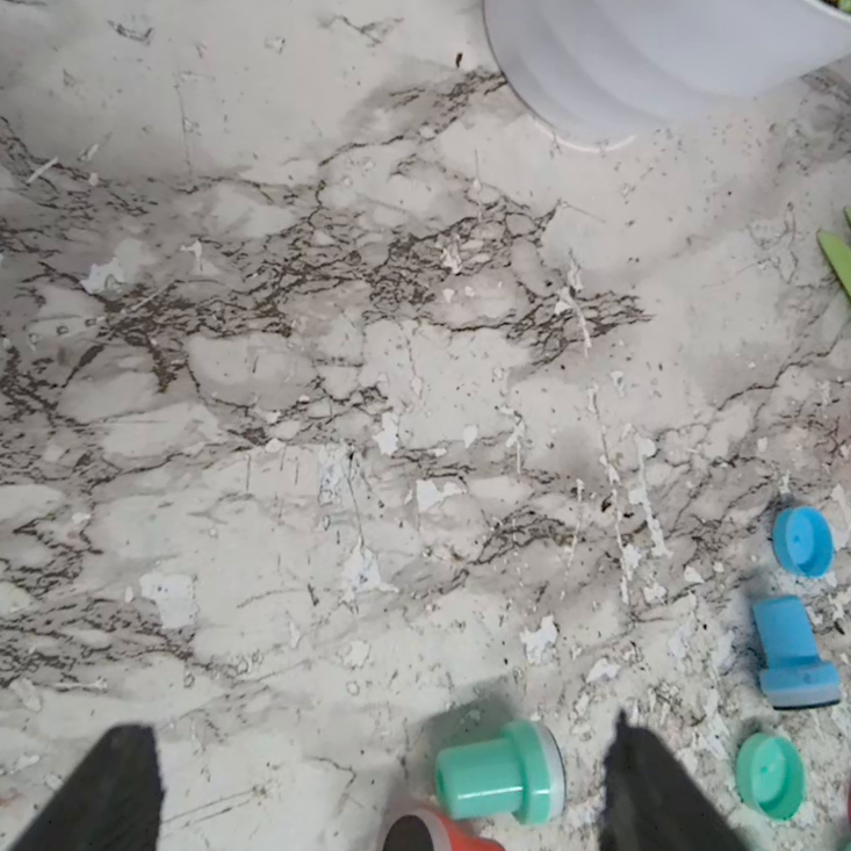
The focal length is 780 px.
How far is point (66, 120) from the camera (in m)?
0.24
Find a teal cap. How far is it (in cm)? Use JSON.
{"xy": [767, 767], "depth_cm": 29.0}
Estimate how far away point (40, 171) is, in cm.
23.3
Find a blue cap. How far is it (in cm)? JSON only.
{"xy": [798, 529], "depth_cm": 31.8}
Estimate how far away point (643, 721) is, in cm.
27.5
